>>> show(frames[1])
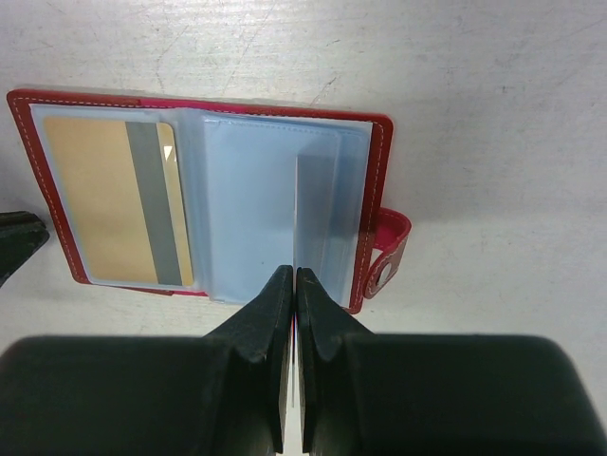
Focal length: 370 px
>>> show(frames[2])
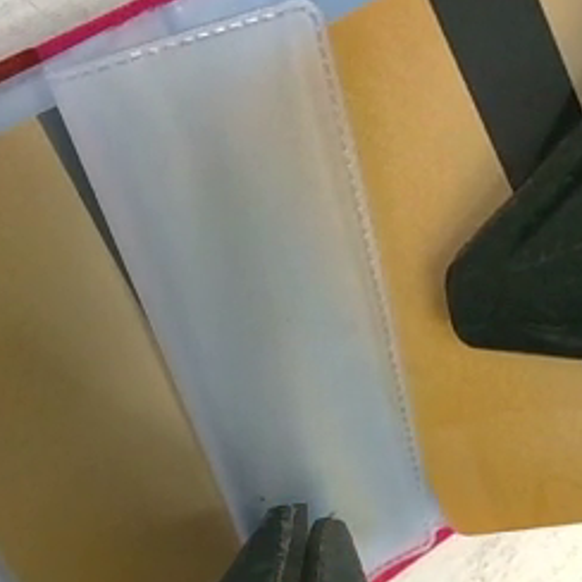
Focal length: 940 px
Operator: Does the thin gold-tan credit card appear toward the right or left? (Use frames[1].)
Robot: Left
